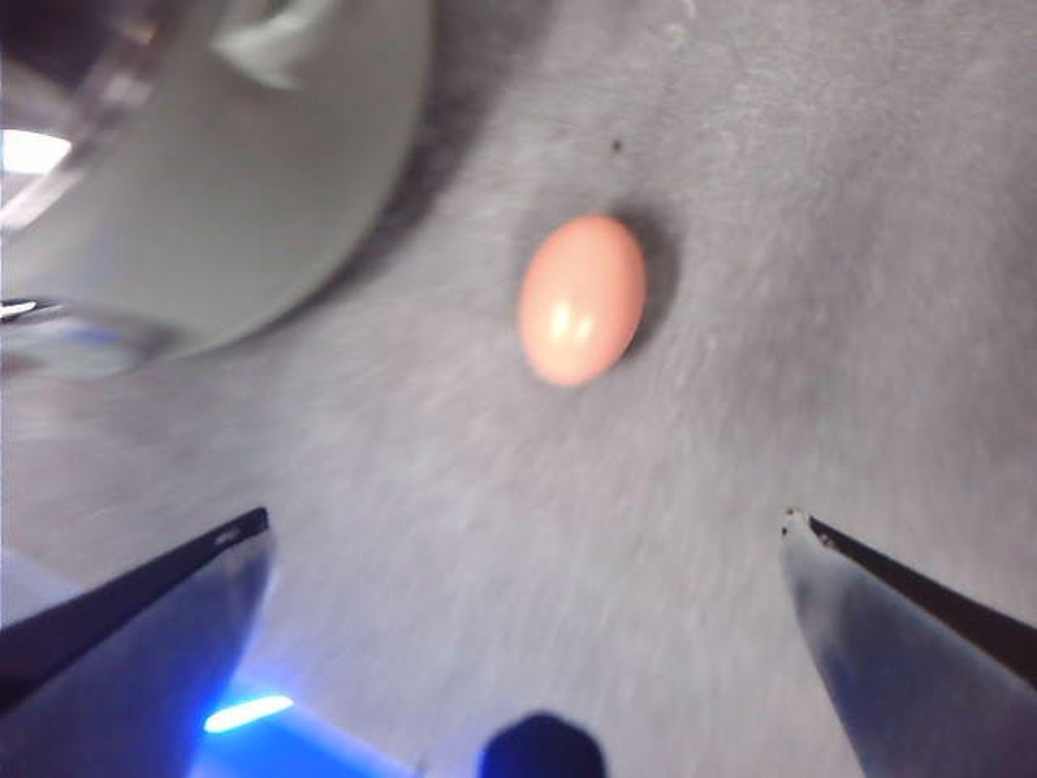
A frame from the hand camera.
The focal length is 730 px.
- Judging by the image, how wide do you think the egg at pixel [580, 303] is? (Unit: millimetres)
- Roughly 43 millimetres
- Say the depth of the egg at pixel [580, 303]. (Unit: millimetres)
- Roughly 247 millimetres
